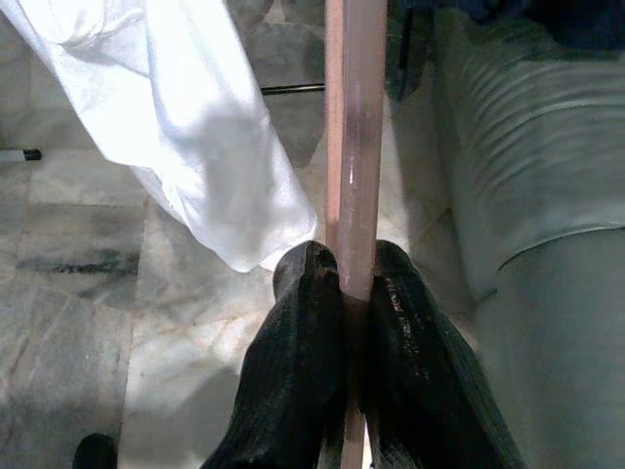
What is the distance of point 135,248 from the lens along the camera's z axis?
30.72 inches

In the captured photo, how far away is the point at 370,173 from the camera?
6.9 cm

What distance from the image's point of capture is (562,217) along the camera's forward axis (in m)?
0.368

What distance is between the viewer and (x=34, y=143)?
0.876m

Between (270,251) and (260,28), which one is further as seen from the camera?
(260,28)

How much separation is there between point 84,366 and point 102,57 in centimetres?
58.7

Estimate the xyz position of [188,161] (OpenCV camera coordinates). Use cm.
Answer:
(-10.8, -5.7, 33.0)

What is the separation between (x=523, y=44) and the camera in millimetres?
441

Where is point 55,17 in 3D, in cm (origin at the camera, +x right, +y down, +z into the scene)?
(-22.1, -17.8, 32.7)

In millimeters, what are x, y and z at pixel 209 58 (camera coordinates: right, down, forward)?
(-73, -116, 266)

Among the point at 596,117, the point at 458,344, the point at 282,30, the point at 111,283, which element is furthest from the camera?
the point at 282,30

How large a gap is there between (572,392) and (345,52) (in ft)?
1.213

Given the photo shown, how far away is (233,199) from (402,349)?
0.342m

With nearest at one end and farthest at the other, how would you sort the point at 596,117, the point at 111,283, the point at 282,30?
the point at 596,117, the point at 111,283, the point at 282,30

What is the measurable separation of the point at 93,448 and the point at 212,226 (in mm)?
487

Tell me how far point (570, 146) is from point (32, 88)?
1106mm

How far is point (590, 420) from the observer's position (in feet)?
1.008

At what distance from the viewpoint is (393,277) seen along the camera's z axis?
72 mm

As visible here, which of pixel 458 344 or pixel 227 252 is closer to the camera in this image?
pixel 458 344

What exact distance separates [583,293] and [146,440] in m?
0.687

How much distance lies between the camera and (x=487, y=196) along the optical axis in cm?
47.4

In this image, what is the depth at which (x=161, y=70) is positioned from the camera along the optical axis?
0.876ft

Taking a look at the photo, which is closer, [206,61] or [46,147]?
[206,61]
